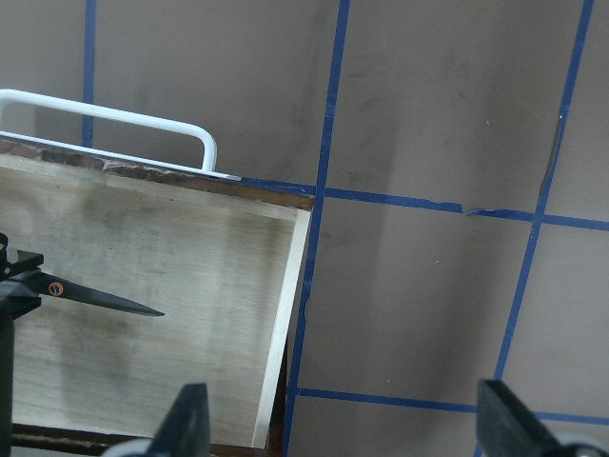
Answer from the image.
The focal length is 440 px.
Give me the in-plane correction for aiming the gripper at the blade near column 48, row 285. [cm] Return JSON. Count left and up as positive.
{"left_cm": 20.1, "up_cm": 0.3}
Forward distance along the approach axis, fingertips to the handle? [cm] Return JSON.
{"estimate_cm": 16.3}
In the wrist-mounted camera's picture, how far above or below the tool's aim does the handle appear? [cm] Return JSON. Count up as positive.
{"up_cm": 13.8}
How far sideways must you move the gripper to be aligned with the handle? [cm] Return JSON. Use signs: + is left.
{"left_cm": 22.2}
